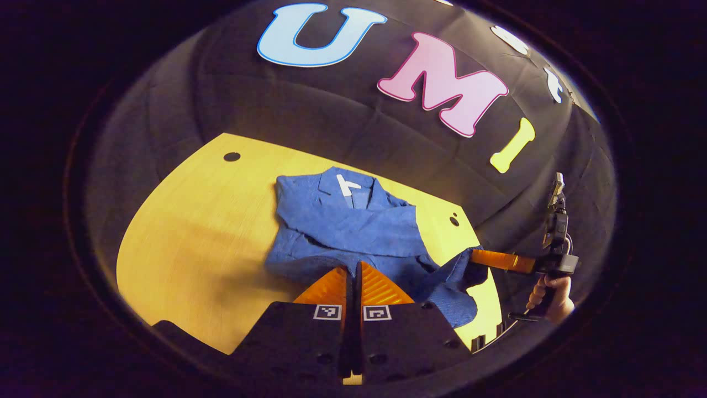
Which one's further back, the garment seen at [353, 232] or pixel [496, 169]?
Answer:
pixel [496, 169]
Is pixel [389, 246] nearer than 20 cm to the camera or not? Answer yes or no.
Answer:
No
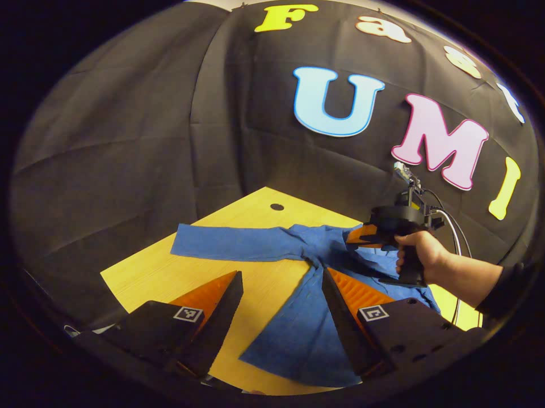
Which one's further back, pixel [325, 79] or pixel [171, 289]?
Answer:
pixel [325, 79]
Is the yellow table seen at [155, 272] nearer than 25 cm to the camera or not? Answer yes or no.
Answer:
No
